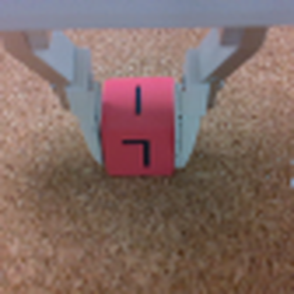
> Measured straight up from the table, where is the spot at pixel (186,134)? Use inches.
Approximately 1.0 in.
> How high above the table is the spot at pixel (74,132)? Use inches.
Approximately 0.0 in.
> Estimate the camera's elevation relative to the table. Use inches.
Approximately 6.0 in.
